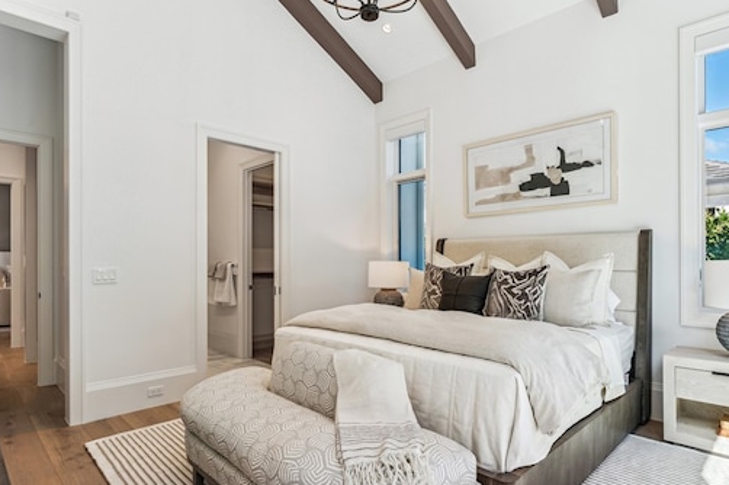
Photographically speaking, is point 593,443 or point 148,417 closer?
point 593,443

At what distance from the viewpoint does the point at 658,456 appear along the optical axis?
228cm

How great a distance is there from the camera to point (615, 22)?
10.6ft

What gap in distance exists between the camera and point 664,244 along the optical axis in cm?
290

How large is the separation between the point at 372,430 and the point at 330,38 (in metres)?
4.23

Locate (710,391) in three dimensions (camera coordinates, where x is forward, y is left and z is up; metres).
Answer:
(2.30, -1.98, -0.85)

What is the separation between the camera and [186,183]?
372cm

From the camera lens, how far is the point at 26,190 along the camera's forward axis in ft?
15.9

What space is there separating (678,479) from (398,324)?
1618 millimetres

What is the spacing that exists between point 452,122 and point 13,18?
3382mm

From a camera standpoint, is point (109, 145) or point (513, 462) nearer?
point (513, 462)

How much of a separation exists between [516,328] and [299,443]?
1.14 metres

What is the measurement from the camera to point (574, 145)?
134 inches

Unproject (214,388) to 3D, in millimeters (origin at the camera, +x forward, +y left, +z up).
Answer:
(2085, 701, -691)

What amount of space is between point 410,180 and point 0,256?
8.05 metres

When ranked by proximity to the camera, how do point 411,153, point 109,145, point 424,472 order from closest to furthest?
point 424,472, point 109,145, point 411,153

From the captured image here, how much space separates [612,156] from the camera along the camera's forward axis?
10.5 ft

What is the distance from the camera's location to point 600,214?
3254 mm

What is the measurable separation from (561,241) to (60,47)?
177 inches

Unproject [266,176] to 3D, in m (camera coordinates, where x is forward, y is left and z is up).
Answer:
(5.62, 1.20, 0.81)

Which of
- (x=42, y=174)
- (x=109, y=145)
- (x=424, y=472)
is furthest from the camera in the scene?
(x=42, y=174)

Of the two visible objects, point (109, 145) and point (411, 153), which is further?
point (411, 153)

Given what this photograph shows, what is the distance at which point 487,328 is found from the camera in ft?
6.75
